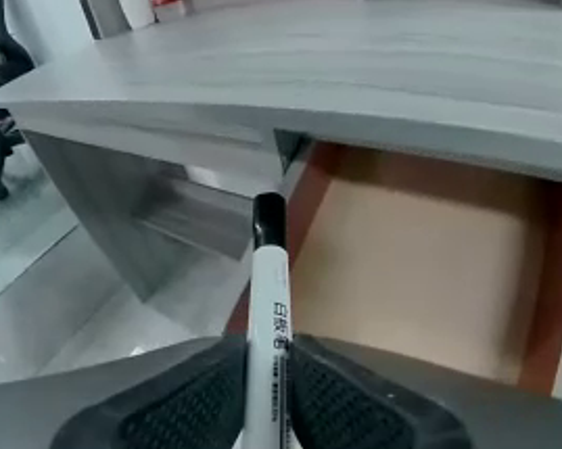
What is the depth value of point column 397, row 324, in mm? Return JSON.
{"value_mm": 204}
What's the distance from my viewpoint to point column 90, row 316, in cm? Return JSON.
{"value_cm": 95.3}
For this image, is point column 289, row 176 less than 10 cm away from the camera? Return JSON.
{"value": false}
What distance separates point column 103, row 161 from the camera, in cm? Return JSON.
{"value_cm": 69.0}
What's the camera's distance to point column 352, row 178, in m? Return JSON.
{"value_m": 0.261}
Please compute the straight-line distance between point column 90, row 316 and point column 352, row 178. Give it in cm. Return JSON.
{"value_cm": 104.3}
